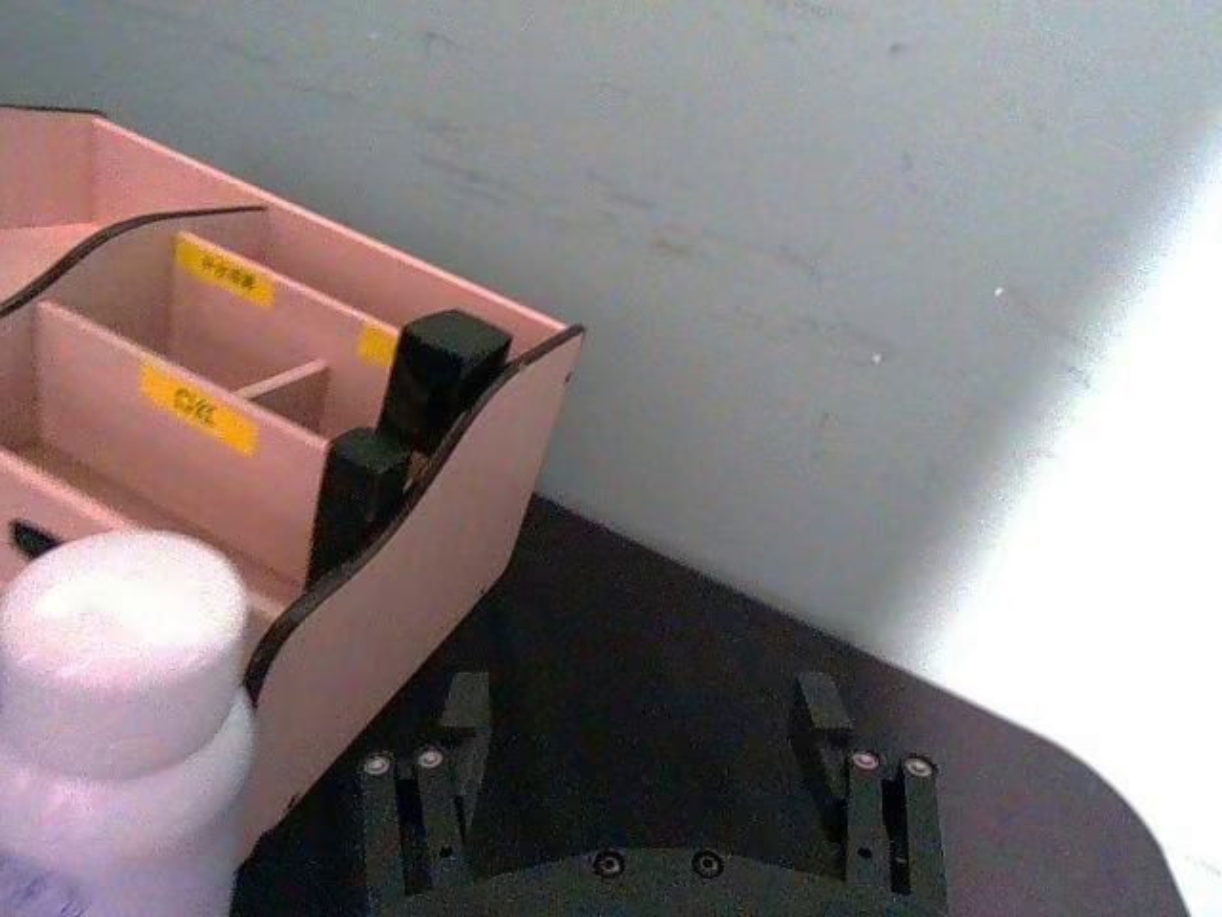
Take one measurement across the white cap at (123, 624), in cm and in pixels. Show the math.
Physical span ≈ 4.0 cm
Opposite edges: (123, 532), (123, 776)
Span in pixels = 776 - 532 = 244 px
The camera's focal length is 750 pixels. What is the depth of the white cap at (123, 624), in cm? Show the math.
Distance = focal length * physical span / span in pixels = 750 * 4.0 / 244 = 12.3 cm
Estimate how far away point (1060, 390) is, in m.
0.366
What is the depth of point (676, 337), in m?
0.417
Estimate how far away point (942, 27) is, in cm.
32.6
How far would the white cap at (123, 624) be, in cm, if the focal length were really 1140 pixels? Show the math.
Distance = focal length * physical span / span in pixels = 1140 * 4.0 / 244 = 18.7 cm
